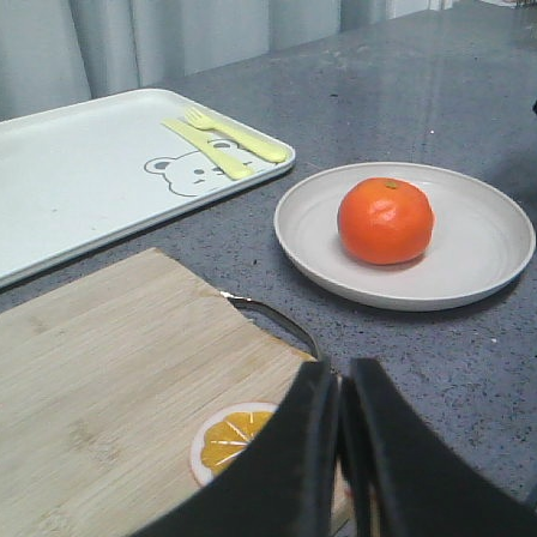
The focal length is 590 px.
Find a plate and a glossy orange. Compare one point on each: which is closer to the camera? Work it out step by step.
Plate: pixel (480, 248), depth: about 46.9 cm
Glossy orange: pixel (384, 212), depth: about 41.8 cm
Depths: 41.8 < 46.9
Answer: glossy orange
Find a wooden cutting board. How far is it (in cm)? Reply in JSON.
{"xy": [89, 386], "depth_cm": 32.2}
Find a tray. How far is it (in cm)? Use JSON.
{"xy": [59, 182], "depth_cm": 53.2}
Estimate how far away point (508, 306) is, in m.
0.416
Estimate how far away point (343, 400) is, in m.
0.118
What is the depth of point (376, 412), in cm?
9.7
